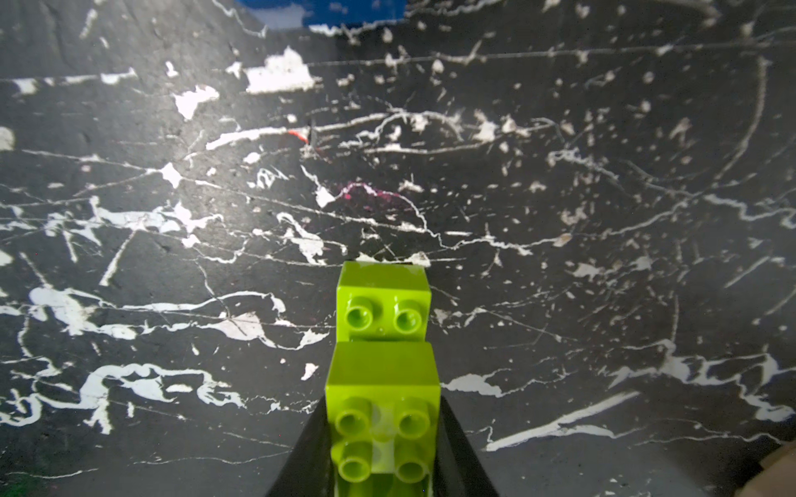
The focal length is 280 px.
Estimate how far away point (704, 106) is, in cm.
9.0
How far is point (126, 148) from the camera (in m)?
0.093
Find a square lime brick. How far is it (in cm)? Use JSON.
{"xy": [382, 382], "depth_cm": 7.1}
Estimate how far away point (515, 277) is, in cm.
11.4
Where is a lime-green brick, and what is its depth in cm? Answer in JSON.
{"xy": [382, 292], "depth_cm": 8.4}
